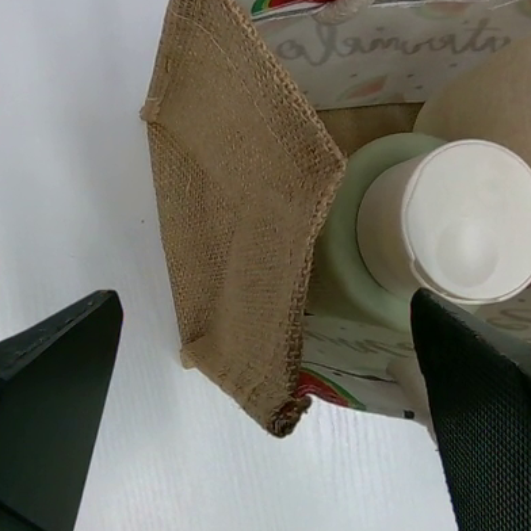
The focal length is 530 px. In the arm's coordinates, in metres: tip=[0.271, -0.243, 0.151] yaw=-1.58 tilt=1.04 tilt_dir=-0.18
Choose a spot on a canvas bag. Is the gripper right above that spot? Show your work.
Canvas bag: at (258, 122)
Where the gripper would land: (260, 303)
Offset right in the picture ≈ 0.001 m
Offset up in the picture ≈ 0.056 m
Picture right, in the arm's axes = (cos(yaw), sin(yaw)) = (cos(-1.58), sin(-1.58)) = (-0.009, -1.000)
Picture up, in the arm's axes = (-sin(yaw), cos(yaw)) = (1.000, -0.009)
Move = offset right × picture right + offset up × picture up = 0.001 × (-0.009, -1.000) + 0.056 × (1.000, -0.009) = (0.056, -0.002) m
Target = tip + move = (0.271, -0.243) + (0.056, -0.002) = (0.327, -0.245) m
Length of the move = √(0.056² + (-0.002)²) = 0.056 m
Lined up (within 0.02 m)? 0.056 ≥ 0.02, so no
